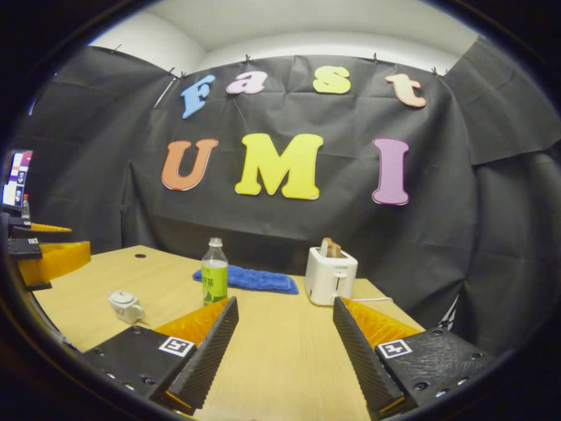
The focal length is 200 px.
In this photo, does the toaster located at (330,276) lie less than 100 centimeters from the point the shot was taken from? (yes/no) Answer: Yes.
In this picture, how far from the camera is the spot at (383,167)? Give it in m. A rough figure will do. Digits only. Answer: 0.65
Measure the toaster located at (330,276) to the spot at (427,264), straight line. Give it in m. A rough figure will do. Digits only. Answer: 0.47
